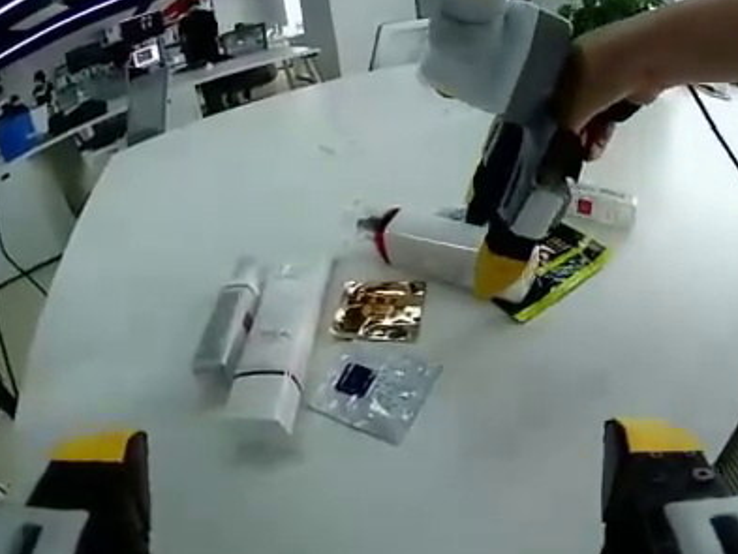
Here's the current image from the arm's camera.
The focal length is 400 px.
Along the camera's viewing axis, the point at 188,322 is 12.5in out.
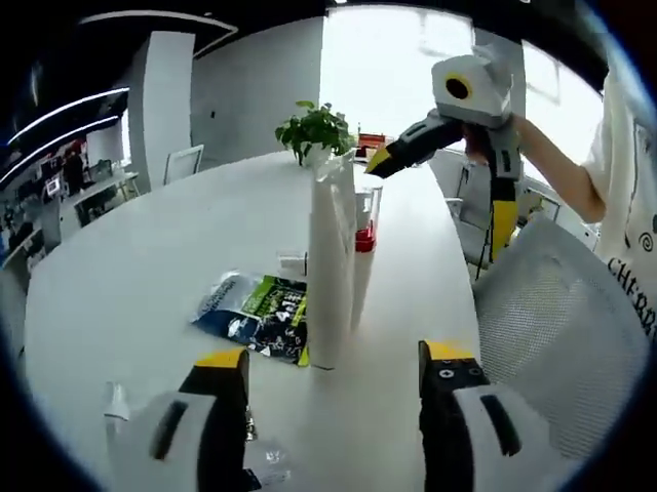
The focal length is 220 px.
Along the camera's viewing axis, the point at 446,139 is 7.7in out.
